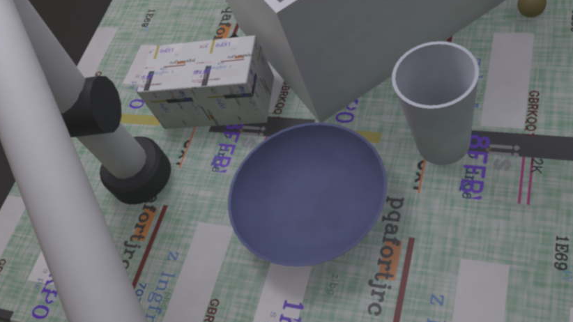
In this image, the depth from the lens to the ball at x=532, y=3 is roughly 0.661m.
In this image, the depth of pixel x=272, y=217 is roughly 0.635m.
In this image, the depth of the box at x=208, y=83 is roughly 0.664m.
